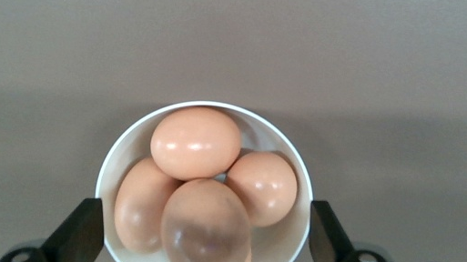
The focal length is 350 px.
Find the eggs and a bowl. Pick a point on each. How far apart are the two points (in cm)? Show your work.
Eggs: at (197, 141), depth ≈ 18.9 cm
Bowl: at (289, 246), depth ≈ 20.2 cm
Offset in the image plane ≈ 8.1 cm
Depth offset = 20.2 - 18.9 = 1.3 cm
Straight-line distance = √(offset in the image plane² + depth offset²) = √(8.1² + 1.3²) = 8.2 cm
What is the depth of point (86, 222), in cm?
13.3
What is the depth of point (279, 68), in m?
0.227
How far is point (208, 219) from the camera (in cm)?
17.2
